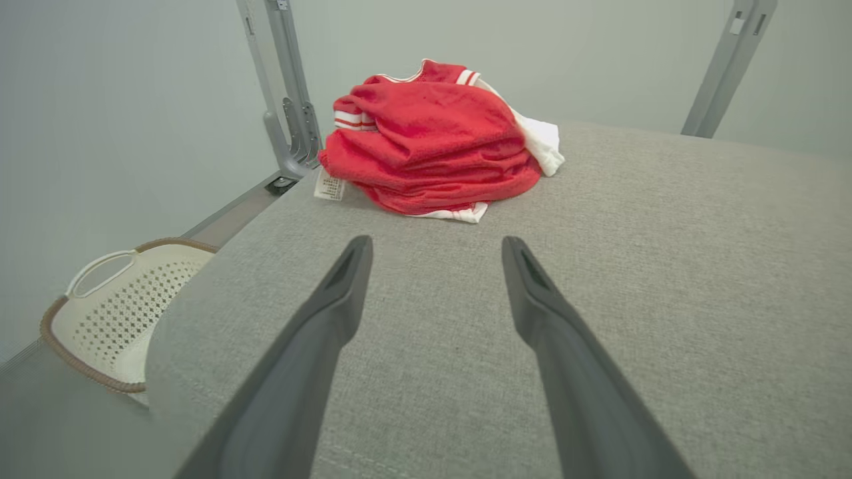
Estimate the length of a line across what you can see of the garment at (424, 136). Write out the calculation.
Real size ≈ 19.4 cm
Edges: (351, 91), (517, 194)
Size in the image = √((517 − 351)² + (194 − 91)²) = 195 px
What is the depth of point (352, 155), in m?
0.282
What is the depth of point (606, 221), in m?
0.269
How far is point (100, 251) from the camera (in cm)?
57.9
